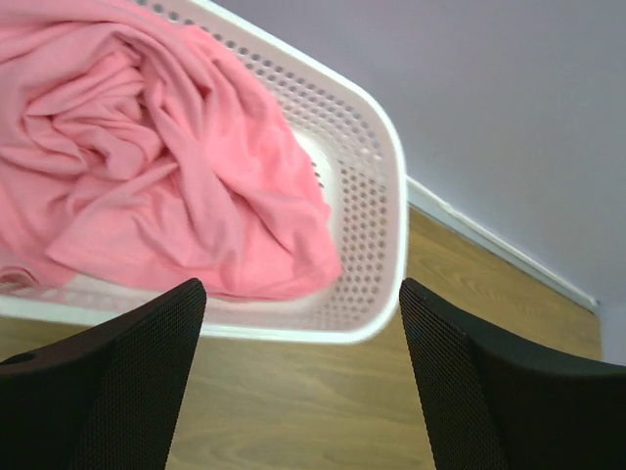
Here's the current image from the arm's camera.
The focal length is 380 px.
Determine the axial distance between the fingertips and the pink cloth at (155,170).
~0.129 m
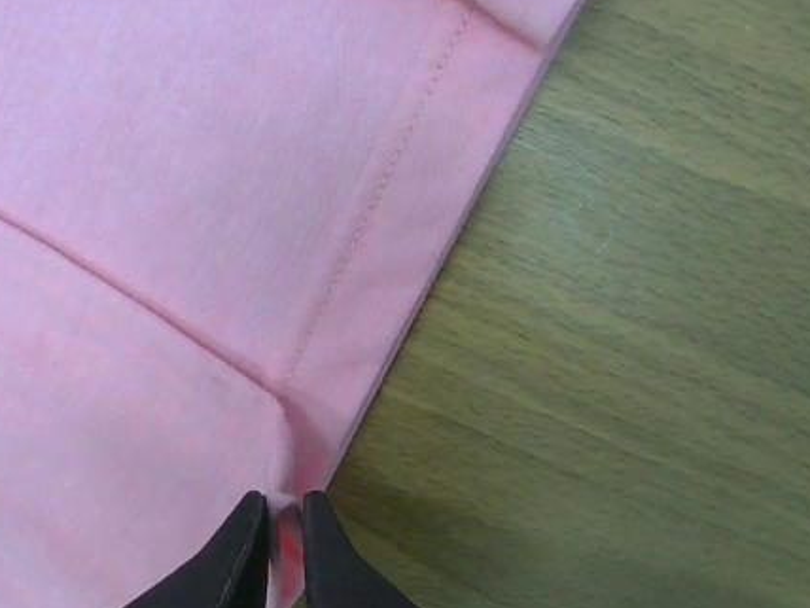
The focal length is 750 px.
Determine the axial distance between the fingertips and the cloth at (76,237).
~0.058 m
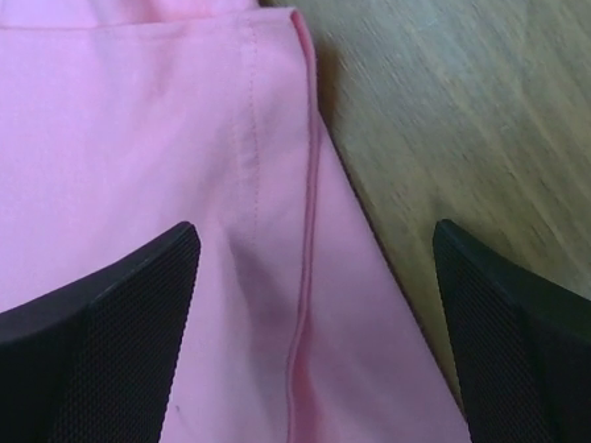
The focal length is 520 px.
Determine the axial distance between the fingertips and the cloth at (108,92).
~0.051 m
